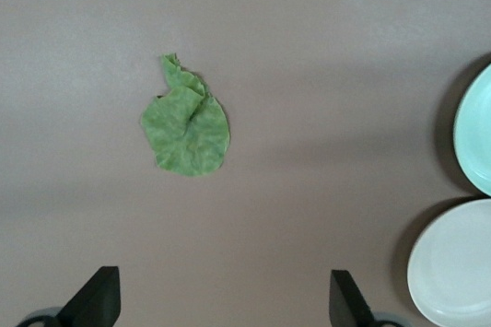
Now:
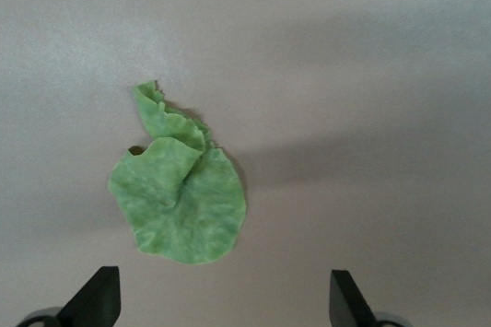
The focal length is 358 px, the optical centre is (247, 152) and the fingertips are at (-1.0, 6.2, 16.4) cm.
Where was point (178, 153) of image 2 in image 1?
[188, 96]
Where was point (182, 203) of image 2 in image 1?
[188, 133]
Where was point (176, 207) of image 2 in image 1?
[184, 136]
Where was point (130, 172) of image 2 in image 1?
[155, 112]
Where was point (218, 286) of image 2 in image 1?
[210, 195]
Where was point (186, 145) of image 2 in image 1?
[194, 91]
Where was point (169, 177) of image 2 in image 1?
[182, 113]
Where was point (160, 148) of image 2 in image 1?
[177, 93]
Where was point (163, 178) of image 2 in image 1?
[178, 113]
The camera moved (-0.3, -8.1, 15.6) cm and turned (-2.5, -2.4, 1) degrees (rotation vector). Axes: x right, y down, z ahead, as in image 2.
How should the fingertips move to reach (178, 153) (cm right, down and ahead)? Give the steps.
Match in image 1: (188, 96)
Lens distortion: small
Without the rotation = (188, 96) rotated by (2.5, 2.4, -1) degrees = (202, 81)
Parallax in y = 81 - 153 = -72 px
Pixels from centre = 81 - 152 = -71 px
Depth = (focal length * move down - pixels from centre * move ahead) / parallax = (358 * (-8.1) - (-71) * 15.6) / (-72) = (-2899.8 - (-1107.6)) / (-72) = -1792.2 / (-72) = 24.9 cm
Right of the camera = (x - centre x) * depth / focal length = (178 - 247) * 24.9 / 358 = -4.8 cm
Down from the camera = (y - centre y) * depth / focal length = (153 - 152) * 24.9 / 358 = 0.1 cm
Offset = (right, down, depth) - fingertips = (-4.8, 0.1, 24.9) - (-1.0, 6.2, 16.4) = (-3.8, -6.1, 8.5) cm
Would closing now pinch that exact spot? no
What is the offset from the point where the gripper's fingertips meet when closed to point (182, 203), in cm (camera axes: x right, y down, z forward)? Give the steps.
Match in image 1: (188, 133)
Lens distortion: small
Without the rotation = (188, 133) rotated by (2.5, 2.4, -1) degrees = (203, 118)
Parallax in y = 118 - 203 = -85 px
Pixels from centre = 118 - 152 = -34 px
Depth = (focal length * move down - pixels from centre * move ahead) / parallax = (358 * (-8.1) - (-34) * 15.6) / (-85) = (-2899.8 - (-530.4)) / (-85) = -2369.4 / (-85) = 27.9 cm
Right of the camera = (x - centre x) * depth / focal length = (182 - 247) * 27.9 / 358 = -5.1 cm
Down from the camera = (y - centre y) * depth / focal length = (203 - 152) * 27.9 / 358 = 4.0 cm
Offset = (right, down, depth) - fingertips = (-5.1, 4.0, 27.9) - (-1.0, 6.2, 16.4) = (-4.1, -2.2, 11.5) cm
Would closing now pinch that exact spot? no
